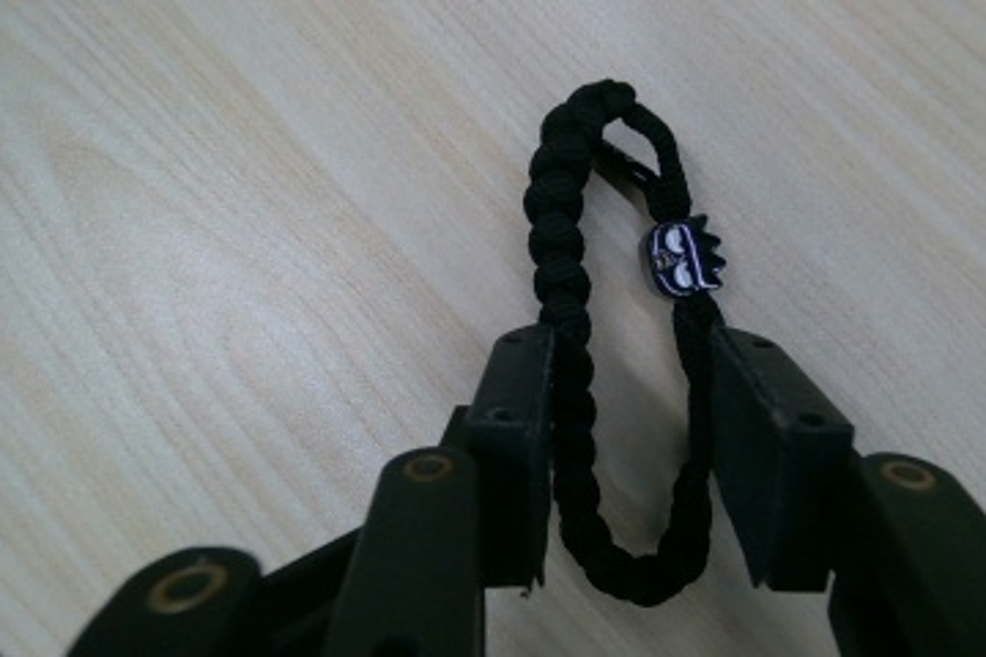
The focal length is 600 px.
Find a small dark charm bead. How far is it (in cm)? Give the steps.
Location: (686, 258)
Edges: (677, 222), (695, 294)
Size in pixels = √((695 - 677)² + (294 - 222)²) = 74 px
Actual size ≈ 1.2 cm
Distance = focal length · actual size / size in pixels = 600 · 1.2 / 74 = 9.7 cm
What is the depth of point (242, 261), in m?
0.117
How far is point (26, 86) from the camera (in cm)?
12.0
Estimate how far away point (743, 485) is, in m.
0.080
